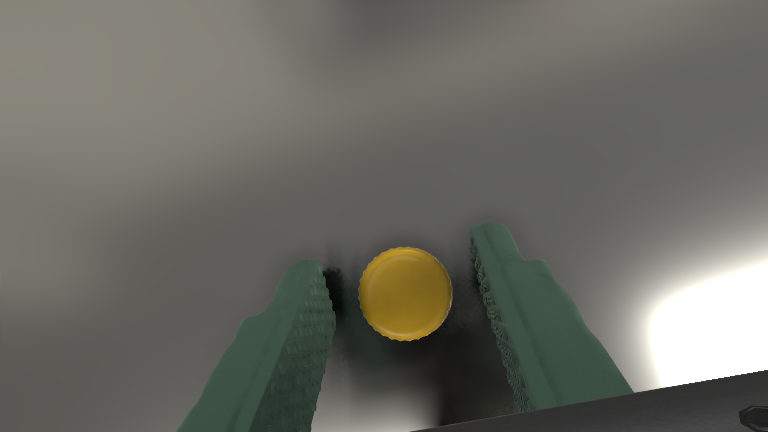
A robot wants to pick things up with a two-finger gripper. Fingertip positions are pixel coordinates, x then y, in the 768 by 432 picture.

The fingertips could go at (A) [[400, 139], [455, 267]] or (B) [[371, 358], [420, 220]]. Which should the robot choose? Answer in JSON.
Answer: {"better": "B", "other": "finger_hits_object"}

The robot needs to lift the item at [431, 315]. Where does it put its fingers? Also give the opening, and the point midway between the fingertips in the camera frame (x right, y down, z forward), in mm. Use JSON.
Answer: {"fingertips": [[393, 217], [419, 370]], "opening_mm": 53, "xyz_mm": [8, 26, 194]}

